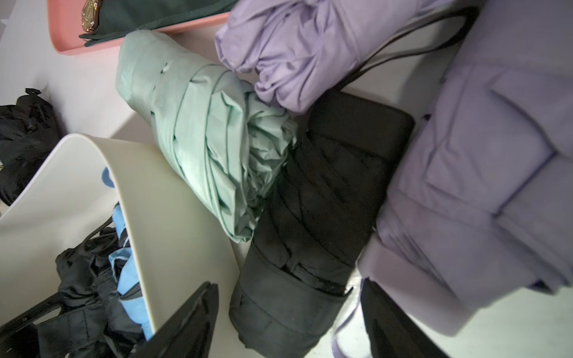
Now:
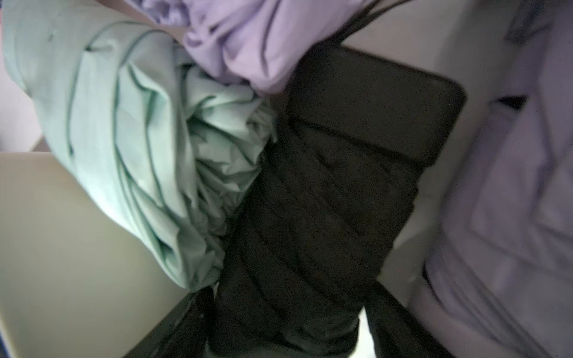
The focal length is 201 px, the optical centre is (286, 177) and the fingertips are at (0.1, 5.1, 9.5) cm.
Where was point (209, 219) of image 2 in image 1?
[250, 189]
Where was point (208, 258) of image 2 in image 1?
[245, 219]
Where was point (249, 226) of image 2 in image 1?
[274, 196]
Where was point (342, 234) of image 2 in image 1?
[335, 199]
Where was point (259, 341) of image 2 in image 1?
[273, 269]
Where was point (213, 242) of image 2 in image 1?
[248, 209]
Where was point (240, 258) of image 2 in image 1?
[267, 218]
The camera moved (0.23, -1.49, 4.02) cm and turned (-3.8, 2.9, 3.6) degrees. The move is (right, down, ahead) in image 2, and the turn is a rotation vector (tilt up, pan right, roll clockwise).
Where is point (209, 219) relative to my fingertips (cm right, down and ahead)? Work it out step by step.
Match in image 1: (250, 189)
Lens distortion: small
Without the rotation = (250, 189) rotated by (3.8, -2.9, -3.6) degrees = (240, 178)
Shift in y = 178 − 219 = -41 px
Pixels from centre = 178 − 177 = 1 px
Depth = (focal length × move down − pixels from centre × move ahead) ÷ shift = (201 × (-1.49) − 1 × 4.02) ÷ (-41) = (-299.49 − 4.02) ÷ (-41) = -303.51 ÷ (-41) = 7.4 cm
Right of the camera = (x − centre x) × depth ÷ focal length = (209 − 286) × 7.4 ÷ 201 = -2.8 cm
Down from the camera = (y − centre y) × depth ÷ focal length = (219 − 177) × 7.4 ÷ 201 = 1.5 cm
Offset = (right, down, depth) − fingertips = (-2.8, 1.5, 7.4) − (0.1, 5.1, 9.5) = (-2.9, -3.6, -2.1) cm
Would the fingertips close on that exact spot? no
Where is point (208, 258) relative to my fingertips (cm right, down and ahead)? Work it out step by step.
Match in image 1: (245, 219)
Lens distortion: small
Without the rotation = (245, 219) rotated by (3.8, -2.9, -3.6) degrees = (237, 208)
Shift in y = 208 − 258 = -50 px
Pixels from centre = 208 − 177 = 31 px
Depth = (focal length × move down − pixels from centre × move ahead) ÷ shift = (201 × (-1.49) − 31 × 4.02) ÷ (-50) = (-299.49 − 124.62) ÷ (-50) = -424.11 ÷ (-50) = 8.5 cm
Right of the camera ≈ -3.3 cm
Down from the camera ≈ 3.2 cm
Offset = (right, down, depth) − fingertips = (-3.3, 3.2, 8.5) − (0.1, 5.1, 9.5) = (-3.4, -1.9, -1.0) cm
Would the fingertips close on that exact spot? no
